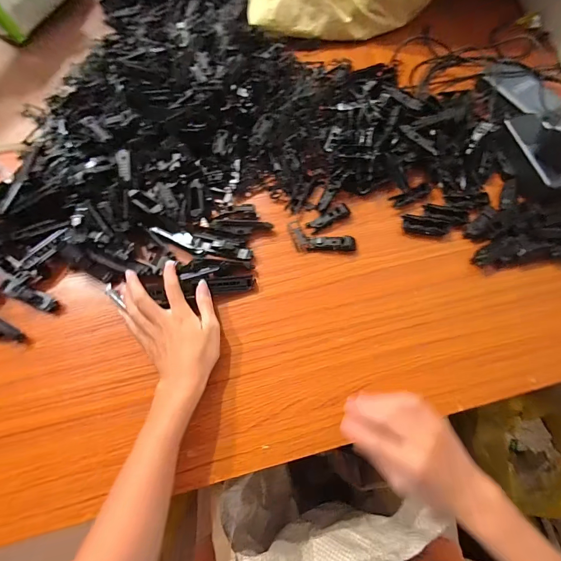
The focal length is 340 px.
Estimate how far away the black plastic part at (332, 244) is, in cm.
46.0
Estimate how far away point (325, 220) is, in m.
0.47
